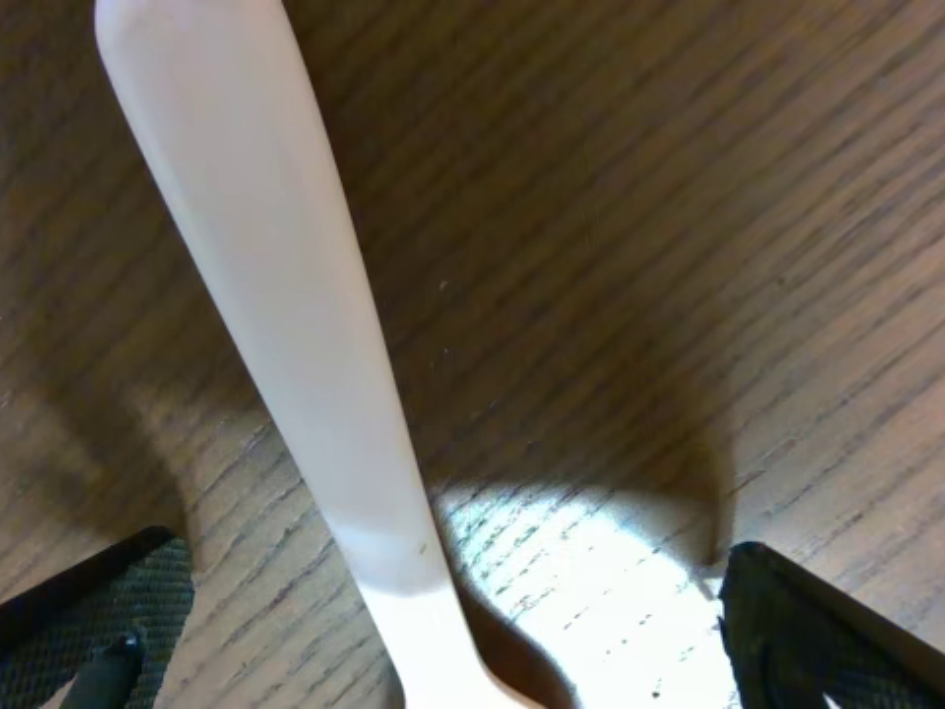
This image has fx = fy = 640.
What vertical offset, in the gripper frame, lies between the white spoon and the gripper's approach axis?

Up by 7.2 cm.

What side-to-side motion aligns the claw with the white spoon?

Left by 2.8 cm.

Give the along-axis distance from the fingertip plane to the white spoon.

0.8 cm.

